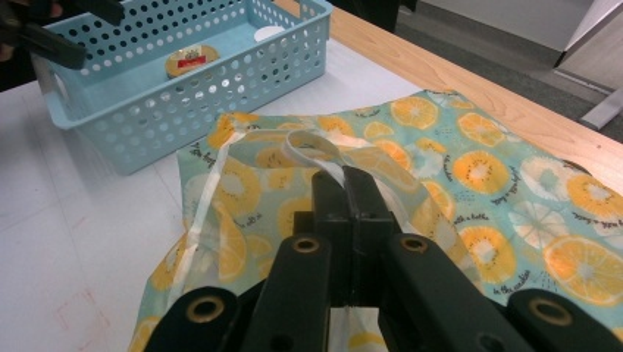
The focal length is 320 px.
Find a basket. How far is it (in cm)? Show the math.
Pixel: (141, 113)
Edge pixels: (50, 112), (328, 20)
Apparent size = √((328 - 50)² + (112 - 20)²) = 293 px
Physical size ≈ 28.2 cm
Distance from the camera = focal length × physical size / apparent size = 320 × 28.2 / 293 = 30.8 cm
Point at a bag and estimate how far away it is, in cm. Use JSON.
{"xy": [520, 216], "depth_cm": 26.5}
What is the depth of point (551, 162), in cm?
29.4
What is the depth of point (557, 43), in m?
1.343
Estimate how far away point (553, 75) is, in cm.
136.4
